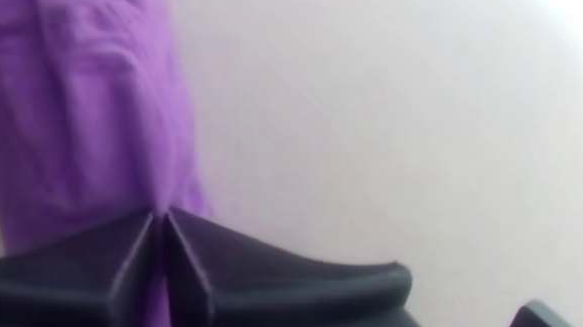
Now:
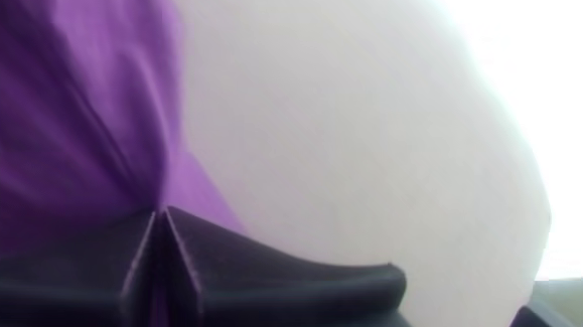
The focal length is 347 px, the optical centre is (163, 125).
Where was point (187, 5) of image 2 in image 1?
[340, 107]
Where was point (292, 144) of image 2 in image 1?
[440, 273]
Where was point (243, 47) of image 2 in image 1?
[402, 160]
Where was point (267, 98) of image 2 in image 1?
[423, 222]
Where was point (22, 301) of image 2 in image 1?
on the gripper
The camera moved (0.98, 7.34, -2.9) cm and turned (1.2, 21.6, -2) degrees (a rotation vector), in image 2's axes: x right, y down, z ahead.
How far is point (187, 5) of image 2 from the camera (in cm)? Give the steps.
Same point in image 1: (340, 107)
Lens distortion: too large to triangulate
Depth by eye ≈ 21.3 cm
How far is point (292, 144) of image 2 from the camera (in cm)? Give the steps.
Same point in image 1: (440, 273)
Lens distortion: too large to triangulate
Depth by eye ≈ 19.6 cm
